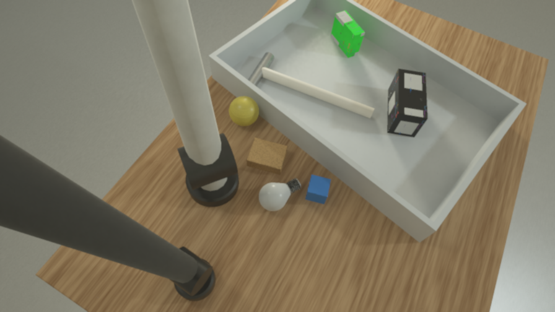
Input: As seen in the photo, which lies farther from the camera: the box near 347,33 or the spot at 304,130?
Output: box near 347,33
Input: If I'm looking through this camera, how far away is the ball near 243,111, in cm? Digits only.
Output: 76.2
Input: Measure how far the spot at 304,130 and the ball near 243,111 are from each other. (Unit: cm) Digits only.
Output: 13.8
